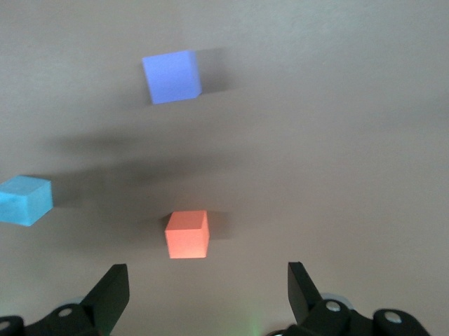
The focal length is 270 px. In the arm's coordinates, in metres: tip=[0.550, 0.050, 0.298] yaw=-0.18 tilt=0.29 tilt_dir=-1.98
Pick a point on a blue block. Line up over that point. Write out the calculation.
Blue block: pixel (172, 73)
Where the gripper would land: (229, 135)
Gap right in the picture ≈ -0.071 m
Gap up in the picture ≈ 0.098 m
Picture right, in the arm's axes = (cos(yaw), sin(yaw)) = (cos(-0.18), sin(-0.18)) = (0.984, -0.179)
Picture up, in the arm's axes = (-sin(yaw), cos(yaw)) = (0.179, 0.984)
Move = gap right × picture right + gap up × picture up = -0.071 × (0.984, -0.179) + 0.098 × (0.179, 0.984) = (-0.052, 0.109) m
Target = tip + move = (0.550, 0.050) + (-0.052, 0.109) = (0.498, 0.159) m
Distance to move = √((-0.052)² + 0.109²) = 0.121 m
Lined up before moving (within 0.02 m)? 0.121 ≥ 0.02, so no
